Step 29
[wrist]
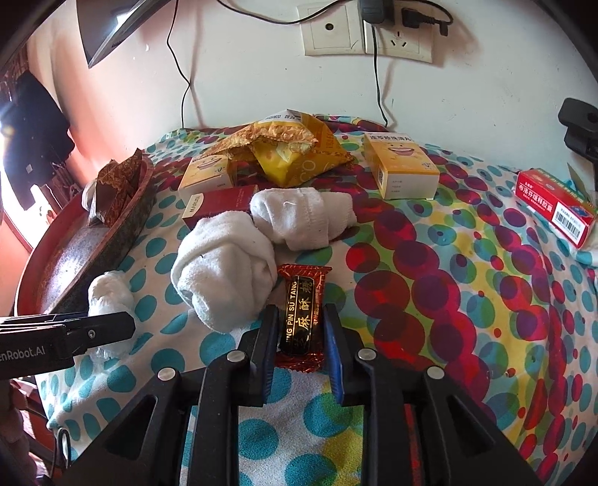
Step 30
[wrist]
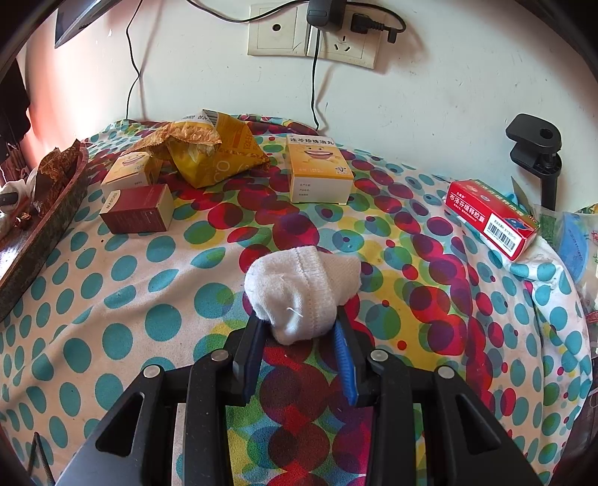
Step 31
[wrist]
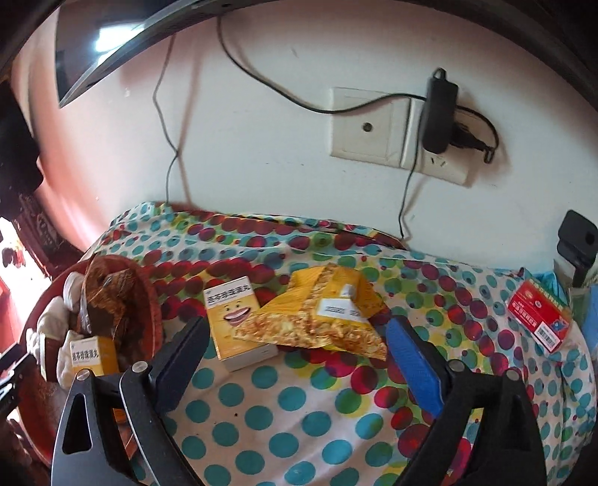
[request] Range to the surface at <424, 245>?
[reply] 11.8 inches.
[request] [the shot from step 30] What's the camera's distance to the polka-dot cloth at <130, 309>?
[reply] 4.6 inches.
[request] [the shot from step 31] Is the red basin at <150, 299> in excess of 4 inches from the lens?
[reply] Yep.
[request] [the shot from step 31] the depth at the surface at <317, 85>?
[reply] 8.1 inches.
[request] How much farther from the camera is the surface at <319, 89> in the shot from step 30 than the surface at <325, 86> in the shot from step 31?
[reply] 1.7 inches.
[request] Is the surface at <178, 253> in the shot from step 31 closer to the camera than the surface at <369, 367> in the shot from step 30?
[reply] Nope.
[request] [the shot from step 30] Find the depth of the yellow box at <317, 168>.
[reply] 7.2 inches.
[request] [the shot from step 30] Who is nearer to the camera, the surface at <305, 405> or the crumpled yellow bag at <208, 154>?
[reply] The surface at <305, 405>.
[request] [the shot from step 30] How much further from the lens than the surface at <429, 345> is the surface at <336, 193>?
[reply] 2.7 inches.
